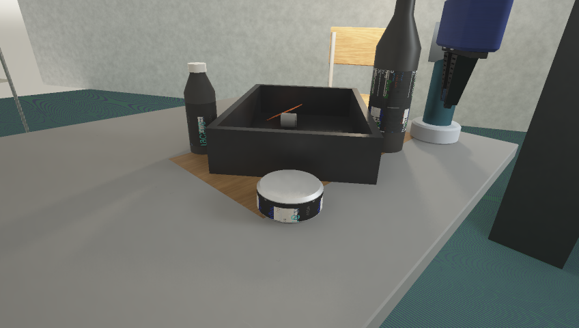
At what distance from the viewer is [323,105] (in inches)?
30.91

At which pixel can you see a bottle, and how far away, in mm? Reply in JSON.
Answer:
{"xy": [199, 106], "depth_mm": 512}

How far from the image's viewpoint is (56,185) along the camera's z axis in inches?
17.13

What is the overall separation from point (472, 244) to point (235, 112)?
125.9cm

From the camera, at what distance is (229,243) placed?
32.9cm

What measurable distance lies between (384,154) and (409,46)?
7.52 inches

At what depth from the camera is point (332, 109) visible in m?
0.787

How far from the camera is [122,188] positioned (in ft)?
1.412

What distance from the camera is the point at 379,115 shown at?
0.554 meters

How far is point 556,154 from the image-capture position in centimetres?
110.6

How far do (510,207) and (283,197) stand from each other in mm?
1302

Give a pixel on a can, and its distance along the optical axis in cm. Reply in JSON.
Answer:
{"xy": [289, 196], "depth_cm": 35.4}

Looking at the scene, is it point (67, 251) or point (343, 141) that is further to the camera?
point (343, 141)

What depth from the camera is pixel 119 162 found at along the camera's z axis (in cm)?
50.9

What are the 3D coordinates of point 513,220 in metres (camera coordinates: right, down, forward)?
(0.934, 0.235, 1.264)

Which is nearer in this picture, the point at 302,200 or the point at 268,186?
the point at 302,200

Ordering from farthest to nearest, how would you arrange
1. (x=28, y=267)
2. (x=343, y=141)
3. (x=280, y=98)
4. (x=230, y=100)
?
(x=230, y=100) → (x=280, y=98) → (x=343, y=141) → (x=28, y=267)

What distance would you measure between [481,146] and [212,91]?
21.36 inches

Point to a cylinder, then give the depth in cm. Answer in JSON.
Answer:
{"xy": [288, 119], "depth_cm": 67.7}

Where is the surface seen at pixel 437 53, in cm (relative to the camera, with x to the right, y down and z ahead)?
(28.1, -21.0, 57.6)
